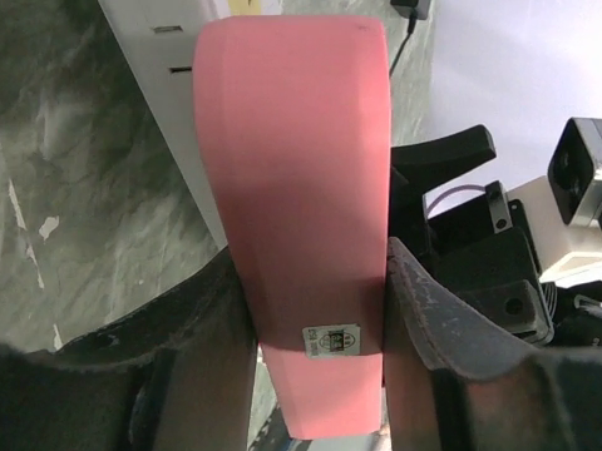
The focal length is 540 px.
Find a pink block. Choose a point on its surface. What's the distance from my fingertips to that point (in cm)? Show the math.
Where the fingertips would meet: at (324, 242), depth ≈ 14.9 cm
Pink block: at (291, 72), depth ≈ 8.5 cm
Forward = object depth - fingertip depth = 8.5 - 14.9 = -6.4 cm
Right of the fingertips ≈ -0.3 cm
Down from the fingertips ≈ -3.4 cm
Straight-line distance = √(forward² + right² + down²) = √((-6.4)² + (-0.3)² + (-3.4)²) = 7.3 cm
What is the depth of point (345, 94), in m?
0.09
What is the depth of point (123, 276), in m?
0.22
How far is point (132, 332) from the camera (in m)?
0.08
